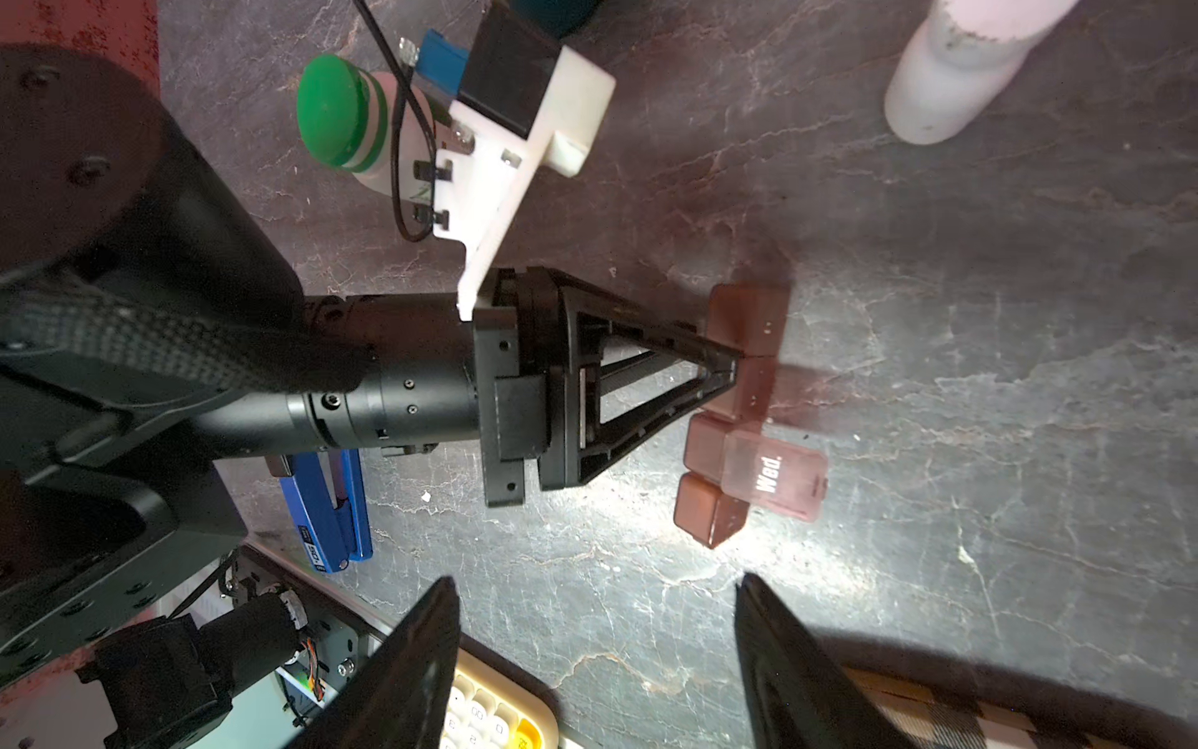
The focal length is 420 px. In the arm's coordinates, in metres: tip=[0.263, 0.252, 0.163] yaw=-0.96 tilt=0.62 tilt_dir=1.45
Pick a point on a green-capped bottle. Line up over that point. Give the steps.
Green-capped bottle: pixel (337, 119)
Where the gripper would land: (700, 466)
Offset right in the image ≈ -0.135 m
Offset up in the image ≈ 0.140 m
Image right, in the arm's axes = (cos(yaw), sin(yaw)) = (cos(-0.96), sin(-0.96)) = (0.574, -0.819)
Image up, in the arm's axes = (-sin(yaw), cos(yaw)) = (0.819, 0.574)
Move = offset right · image right + offset up · image up = -0.135 · (0.574, -0.819) + 0.140 · (0.819, 0.574) = (0.037, 0.191) m
Target = tip + move = (0.263, 0.252) + (0.037, 0.191) = (0.300, 0.443) m
Length of the move = √(0.037² + 0.191²) = 0.195 m
Lined up before the move (within 0.02 m)? 0.195 ≥ 0.02, so no
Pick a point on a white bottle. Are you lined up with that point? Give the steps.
White bottle: pixel (941, 83)
Where the gripper would land: (700, 466)
Offset right in the image ≈ 0.079 m
Offset up in the image ≈ 0.134 m
Image right, in the arm's axes = (cos(yaw), sin(yaw)) = (cos(-0.96), sin(-0.96)) = (0.574, -0.819)
Image up, in the arm's axes = (-sin(yaw), cos(yaw)) = (0.819, 0.574)
Move = offset right · image right + offset up · image up = 0.079 · (0.574, -0.819) + 0.134 · (0.819, 0.574) = (0.155, 0.012) m
Target = tip + move = (0.263, 0.252) + (0.155, 0.012) = (0.418, 0.264) m
Length of the move = √(0.155² + 0.012²) = 0.155 m
Lined up (within 0.02 m)? 0.155 ≥ 0.02, so no
